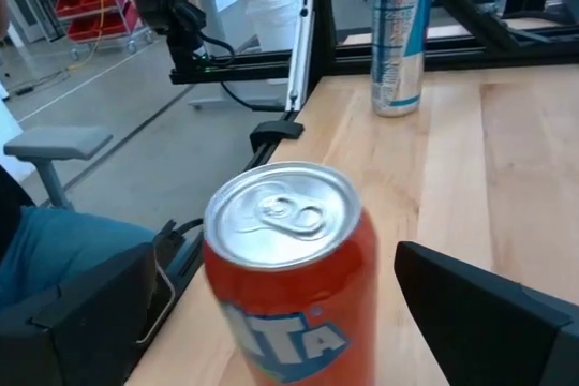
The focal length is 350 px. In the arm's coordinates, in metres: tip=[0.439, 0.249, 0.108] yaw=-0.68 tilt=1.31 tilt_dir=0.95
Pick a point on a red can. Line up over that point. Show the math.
Red can: pixel (288, 252)
Where the gripper would land: (280, 254)
Offset right in the image ≈ 0.003 m
Offset up in the image ≈ -0.002 m
Image right, in the arm's axes = (cos(yaw), sin(yaw)) = (cos(-0.68), sin(-0.68)) = (0.778, -0.629)
Image up, in the arm's axes = (-sin(yaw), cos(yaw)) = (0.629, 0.778)
Move = offset right · image right + offset up · image up = 0.003 · (0.778, -0.629) + (-0.002) · (0.629, 0.778) = (0.001, -0.003) m
Target = tip + move = (0.439, 0.249) + (0.001, -0.003) = (0.440, 0.246) m
Length of the move = √(0.001² + (-0.003)²) = 0.003 m
Lined up already (within 0.02 m)? 0.003 < 0.02, so yes
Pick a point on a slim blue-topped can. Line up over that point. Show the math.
Slim blue-topped can: pixel (398, 87)
Where the gripper would land: (280, 254)
Offset right in the image ≈ 0.134 m
Offset up in the image ≈ 0.281 m
Image right, in the arm's axes = (cos(yaw), sin(yaw)) = (cos(-0.68), sin(-0.68)) = (0.778, -0.629)
Image up, in the arm's axes = (-sin(yaw), cos(yaw)) = (0.629, 0.778)
Move = offset right · image right + offset up · image up = 0.134 · (0.778, -0.629) + 0.281 · (0.629, 0.778) = (0.281, 0.134) m
Target = tip + move = (0.439, 0.249) + (0.281, 0.134) = (0.720, 0.383) m
Length of the move = √(0.281² + 0.134²) = 0.311 m
Lined up already (within 0.02 m)? 0.311 ≥ 0.02, so no
